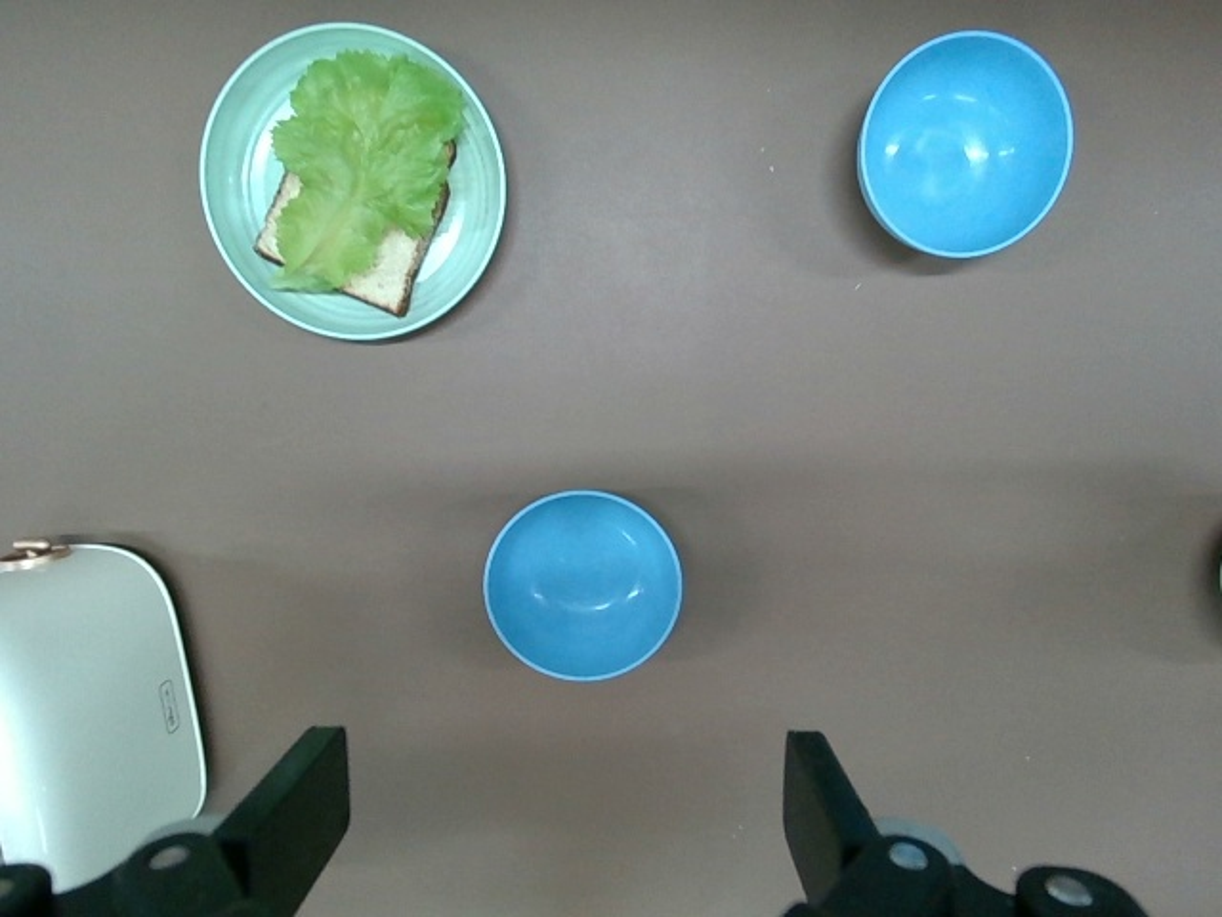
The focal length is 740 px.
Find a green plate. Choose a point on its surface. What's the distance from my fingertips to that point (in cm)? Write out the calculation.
Where the fingertips would meet: pixel (570, 746), depth ≈ 16.4 cm
Green plate: pixel (239, 167), depth ≈ 49.3 cm
Forward = object depth - fingertip depth = 49.3 - 16.4 = 32.9 cm
Right of the fingertips ≈ -24.3 cm
Down from the fingertips ≈ -26.3 cm
Distance = √(forward² + right² + down²) = √(32.9² + (-24.3)² + (-26.3)²) = 48.6 cm
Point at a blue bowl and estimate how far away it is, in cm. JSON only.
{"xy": [965, 151], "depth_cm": 50.1}
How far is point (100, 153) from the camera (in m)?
0.500
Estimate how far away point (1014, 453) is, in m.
0.543
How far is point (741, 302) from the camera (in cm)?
52.2
